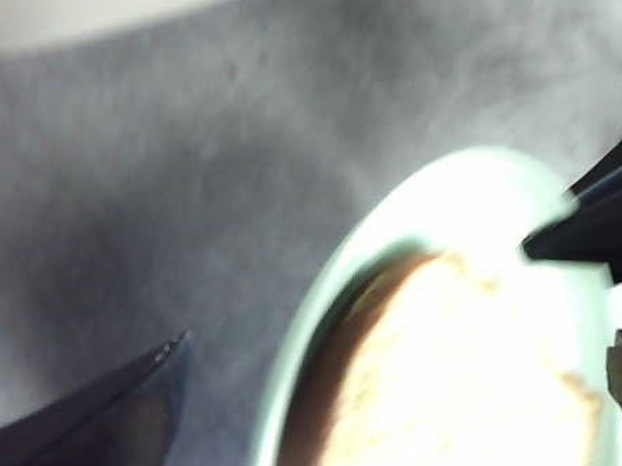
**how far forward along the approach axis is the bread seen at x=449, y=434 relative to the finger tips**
It's 19 millimetres.

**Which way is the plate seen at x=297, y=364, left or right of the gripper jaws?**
Left.

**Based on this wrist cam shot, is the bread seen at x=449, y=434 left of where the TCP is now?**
No

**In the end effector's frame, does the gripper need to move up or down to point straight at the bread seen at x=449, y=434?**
Move down.

